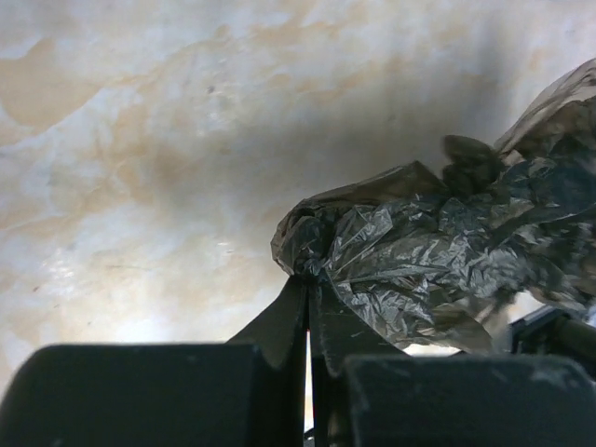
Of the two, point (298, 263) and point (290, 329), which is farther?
point (298, 263)

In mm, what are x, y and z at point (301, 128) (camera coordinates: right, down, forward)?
(2, -52, 221)

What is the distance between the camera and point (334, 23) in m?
0.21

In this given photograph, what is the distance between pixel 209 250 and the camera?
21.3 cm

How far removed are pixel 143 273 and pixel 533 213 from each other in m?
0.18

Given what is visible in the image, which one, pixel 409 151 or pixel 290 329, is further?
pixel 409 151

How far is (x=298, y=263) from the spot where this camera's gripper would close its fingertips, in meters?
0.02

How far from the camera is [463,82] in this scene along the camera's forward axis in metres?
0.28

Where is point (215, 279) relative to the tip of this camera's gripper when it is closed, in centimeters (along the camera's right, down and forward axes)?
(-4.9, 1.1, 7.1)

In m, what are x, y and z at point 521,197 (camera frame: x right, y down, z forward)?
(0.100, -0.011, 0.176)

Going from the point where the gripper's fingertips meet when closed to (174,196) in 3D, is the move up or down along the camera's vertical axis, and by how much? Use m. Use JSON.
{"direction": "up", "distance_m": 0.032}

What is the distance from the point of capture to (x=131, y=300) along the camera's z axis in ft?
0.65

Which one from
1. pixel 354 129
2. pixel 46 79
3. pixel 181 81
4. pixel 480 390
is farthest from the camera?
pixel 354 129

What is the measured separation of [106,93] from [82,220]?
5.4 cm

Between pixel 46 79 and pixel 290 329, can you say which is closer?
pixel 290 329

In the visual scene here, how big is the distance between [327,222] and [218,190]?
83mm

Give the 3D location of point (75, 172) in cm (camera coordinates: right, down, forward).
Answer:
(-9.1, -2.1, 16.7)

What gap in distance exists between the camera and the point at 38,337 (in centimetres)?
17.9

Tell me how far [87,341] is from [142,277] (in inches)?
1.49

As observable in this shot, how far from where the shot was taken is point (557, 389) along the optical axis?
0.101 ft

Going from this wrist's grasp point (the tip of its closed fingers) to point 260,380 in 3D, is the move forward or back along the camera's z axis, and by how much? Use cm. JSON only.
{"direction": "back", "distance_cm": 11.1}

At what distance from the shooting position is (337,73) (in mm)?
223

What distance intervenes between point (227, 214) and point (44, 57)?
102 mm

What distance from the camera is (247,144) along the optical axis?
0.677ft

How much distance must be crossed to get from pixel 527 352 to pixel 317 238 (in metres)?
0.47

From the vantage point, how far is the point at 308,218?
0.14 m

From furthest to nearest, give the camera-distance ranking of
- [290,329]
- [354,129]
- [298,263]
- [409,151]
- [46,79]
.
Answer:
1. [409,151]
2. [354,129]
3. [46,79]
4. [298,263]
5. [290,329]
